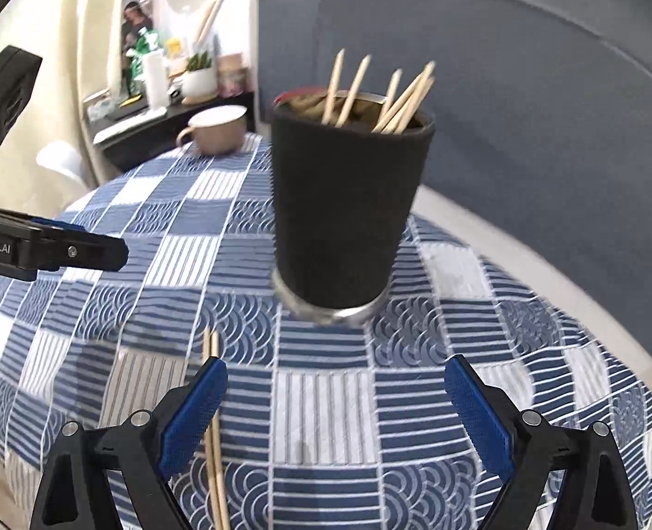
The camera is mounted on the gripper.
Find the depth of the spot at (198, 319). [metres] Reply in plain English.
From the look of it, the spot at (198, 319) is 0.232 m from the camera.
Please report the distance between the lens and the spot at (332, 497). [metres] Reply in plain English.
Relative to the camera, the spot at (332, 497) sits at a depth of 0.142 m.
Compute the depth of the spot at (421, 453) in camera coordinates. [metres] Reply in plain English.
From the lens, the spot at (421, 453) is about 0.164 m away.
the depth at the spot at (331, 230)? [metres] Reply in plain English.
From the look of it, the spot at (331, 230) is 0.176 m from the camera.
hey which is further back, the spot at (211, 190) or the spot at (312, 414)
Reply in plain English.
Ranking the spot at (211, 190) and the spot at (312, 414) by depth, the farther comes out as the spot at (211, 190).
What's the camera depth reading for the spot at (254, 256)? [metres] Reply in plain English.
The camera is separated from the spot at (254, 256) by 0.288 m.
